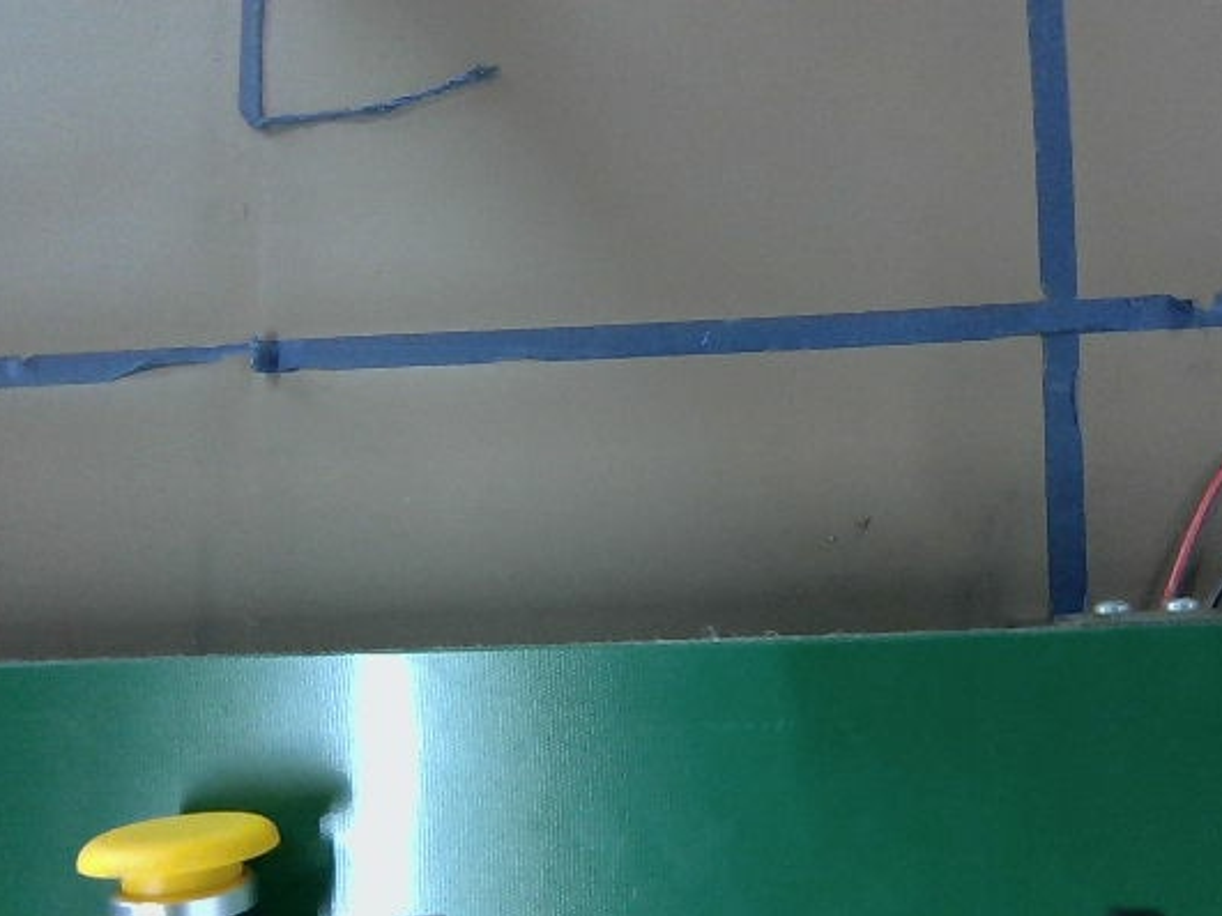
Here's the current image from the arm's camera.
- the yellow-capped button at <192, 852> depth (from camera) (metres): 0.234
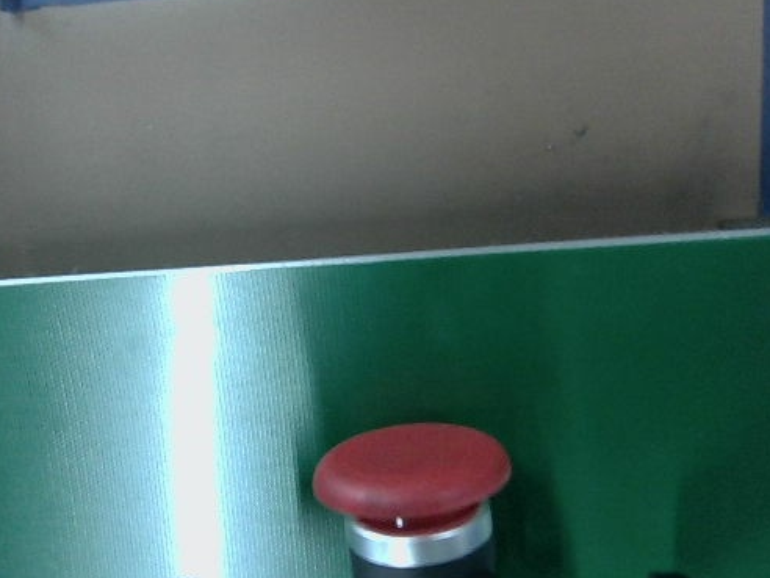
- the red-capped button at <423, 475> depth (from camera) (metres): 0.144
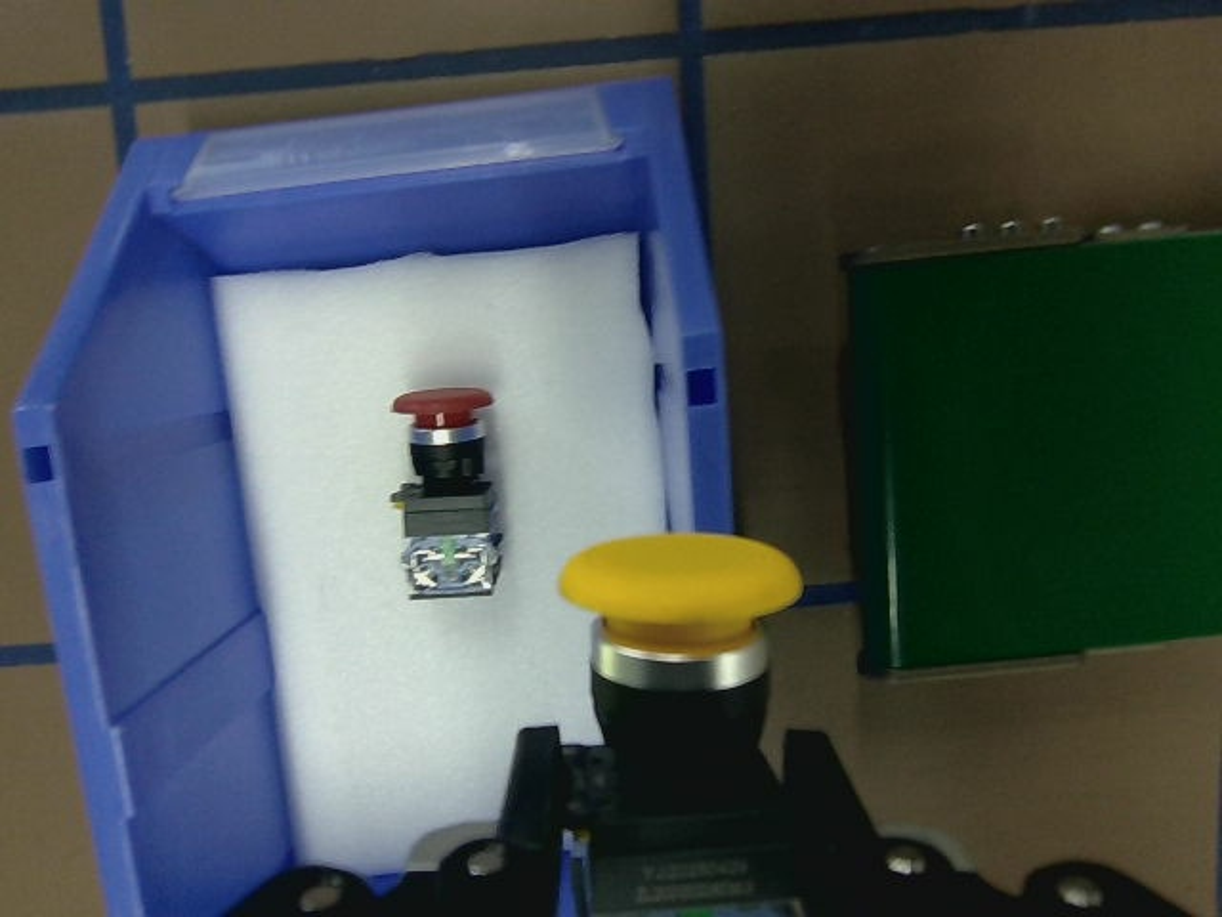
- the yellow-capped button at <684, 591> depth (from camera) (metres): 0.144
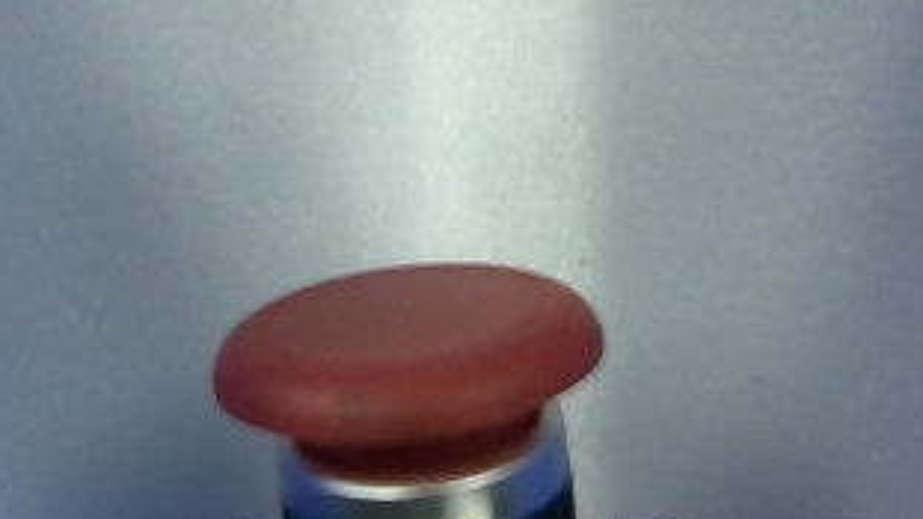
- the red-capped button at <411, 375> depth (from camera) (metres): 0.136
